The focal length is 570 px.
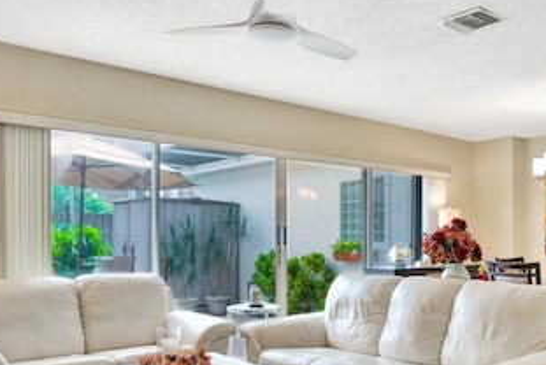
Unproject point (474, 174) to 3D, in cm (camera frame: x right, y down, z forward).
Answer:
(265, -11, 718)

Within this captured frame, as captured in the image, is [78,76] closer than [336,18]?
No

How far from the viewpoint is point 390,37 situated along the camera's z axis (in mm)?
3732

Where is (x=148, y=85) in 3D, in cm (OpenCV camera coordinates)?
(-94, -74, 482)

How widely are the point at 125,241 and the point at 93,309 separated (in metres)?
0.82

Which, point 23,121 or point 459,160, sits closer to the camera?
point 23,121

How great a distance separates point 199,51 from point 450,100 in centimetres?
236

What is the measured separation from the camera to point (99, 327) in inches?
154

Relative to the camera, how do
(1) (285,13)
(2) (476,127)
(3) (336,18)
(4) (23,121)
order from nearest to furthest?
(1) (285,13)
(3) (336,18)
(4) (23,121)
(2) (476,127)

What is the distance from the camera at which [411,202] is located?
6785 mm

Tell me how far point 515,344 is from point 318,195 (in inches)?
134

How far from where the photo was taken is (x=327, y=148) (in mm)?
5813

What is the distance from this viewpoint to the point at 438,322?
3182 mm

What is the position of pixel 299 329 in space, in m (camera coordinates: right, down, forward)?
(0.19, 1.00, 3.81)

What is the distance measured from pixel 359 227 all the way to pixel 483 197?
1.94m

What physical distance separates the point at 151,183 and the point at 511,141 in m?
4.40

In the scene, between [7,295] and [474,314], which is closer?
[474,314]

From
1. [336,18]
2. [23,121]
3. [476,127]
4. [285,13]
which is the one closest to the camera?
[285,13]

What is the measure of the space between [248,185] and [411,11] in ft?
8.60

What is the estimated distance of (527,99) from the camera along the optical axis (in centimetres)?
500

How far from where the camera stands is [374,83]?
4.78 metres

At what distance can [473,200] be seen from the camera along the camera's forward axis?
7.11 metres

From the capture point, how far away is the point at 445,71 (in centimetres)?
434
